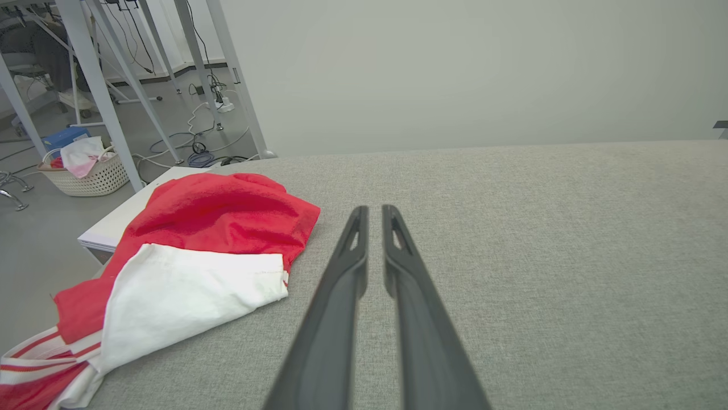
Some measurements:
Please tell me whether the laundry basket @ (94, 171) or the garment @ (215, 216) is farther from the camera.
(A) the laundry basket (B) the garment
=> (A) the laundry basket
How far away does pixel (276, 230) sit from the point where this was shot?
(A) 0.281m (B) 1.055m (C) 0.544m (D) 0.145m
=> (A) 0.281m
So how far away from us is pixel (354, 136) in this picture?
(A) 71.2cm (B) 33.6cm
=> (A) 71.2cm
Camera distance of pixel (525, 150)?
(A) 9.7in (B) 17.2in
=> (B) 17.2in
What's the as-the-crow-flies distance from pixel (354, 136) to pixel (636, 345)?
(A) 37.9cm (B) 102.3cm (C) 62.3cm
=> (C) 62.3cm
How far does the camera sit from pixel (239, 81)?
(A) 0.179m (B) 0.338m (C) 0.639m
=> (C) 0.639m
